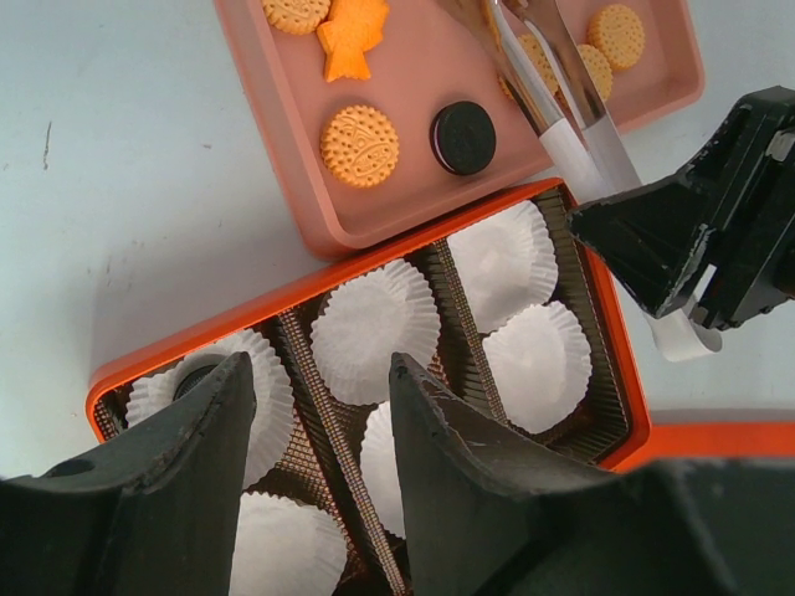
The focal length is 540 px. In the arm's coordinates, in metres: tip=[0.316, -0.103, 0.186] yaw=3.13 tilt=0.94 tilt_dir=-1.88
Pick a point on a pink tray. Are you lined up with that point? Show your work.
Pink tray: at (419, 62)
Going straight down, the gripper lands at: (229, 337)
Gap right in the image ≈ 0.129 m
Gap up in the image ≈ 0.171 m
Image right, in the arm's axes = (cos(yaw), sin(yaw)) = (cos(3.13), sin(3.13)) = (-1.000, 0.012)
Image up, in the arm's axes = (-sin(yaw), cos(yaw)) = (-0.012, -1.000)
Move = gap right * image right + gap up * image up = 0.129 * (-1.000, 0.012) + 0.171 * (-0.012, -1.000) = (-0.131, -0.169) m
New position = tip + move = (0.316, -0.103) + (-0.131, -0.169) = (0.185, -0.272) m
Length of the move = sqrt((-0.131)^2 + (-0.169)^2) = 0.214 m
Lined up (within 0.02 m)? 0.214 >= 0.02, so no
